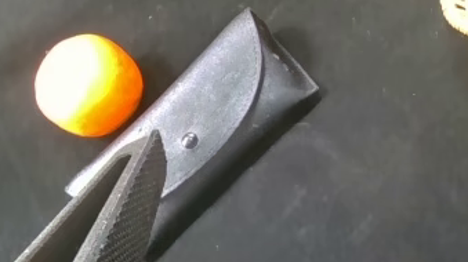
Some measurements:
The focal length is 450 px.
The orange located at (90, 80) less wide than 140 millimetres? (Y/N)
Y
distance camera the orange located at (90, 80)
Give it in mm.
311
